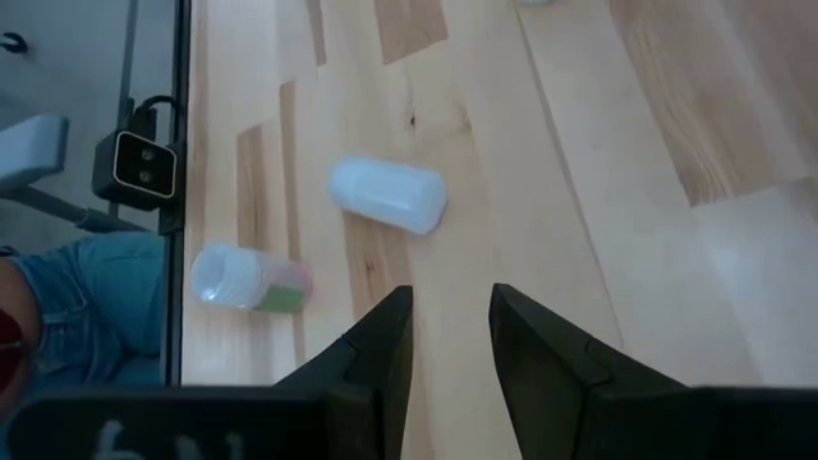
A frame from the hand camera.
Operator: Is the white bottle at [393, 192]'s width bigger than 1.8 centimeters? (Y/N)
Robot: Y.
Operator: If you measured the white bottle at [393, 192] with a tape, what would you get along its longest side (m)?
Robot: 0.07 meters.
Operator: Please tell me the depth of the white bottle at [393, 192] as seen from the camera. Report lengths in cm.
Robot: 21 centimeters.
